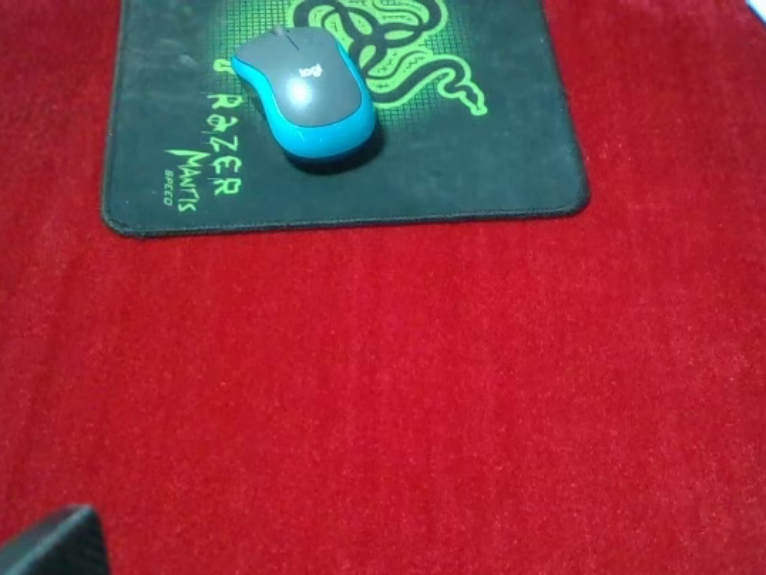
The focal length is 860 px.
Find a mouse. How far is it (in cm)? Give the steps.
Pixel: (306, 81)
Edges: (266, 117), (355, 64)
Size in pixels = √((355 − 266)² + (117 − 64)²) = 104 px
Real size ≈ 5.3 cm
Depth = focal length × real size / size in pixels = 860 × 5.3 / 104 = 43.8 cm
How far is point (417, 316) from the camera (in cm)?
40.6
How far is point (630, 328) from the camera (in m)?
0.408
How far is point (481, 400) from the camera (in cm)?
38.5
